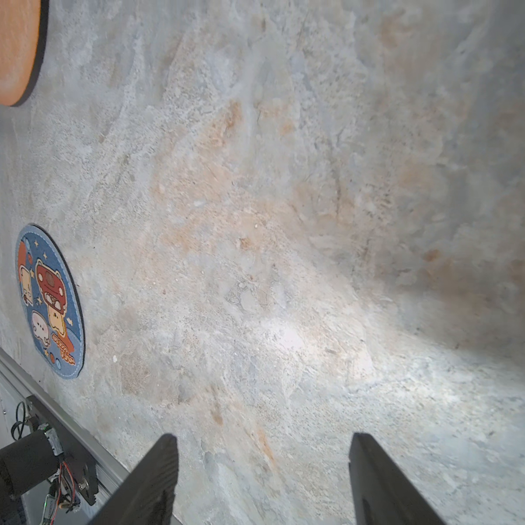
[request] How should I move — left/right, up/down — so the gripper aims at the orange coaster at (3, 26)?
a. 25.7 cm right, 16.1 cm down
b. 25.7 cm left, 16.1 cm down
c. 25.7 cm right, 16.1 cm up
d. 25.7 cm left, 16.1 cm up
[reply] d.
[request] how far till the fingertips are even with the orange coaster at (3, 26)
a. 29.0 cm
b. 18.0 cm
[reply] a.
[request] How far to the left or right of where the gripper is pointing is the blue cartoon coaster at (50, 298)?
a. 26.5 cm right
b. 26.5 cm left
[reply] b.
[request] How far must I push the gripper forward so the fingertips line up with the blue cartoon coaster at (50, 298)?
a. 12.9 cm
b. 24.4 cm
c. 46.3 cm
[reply] b.
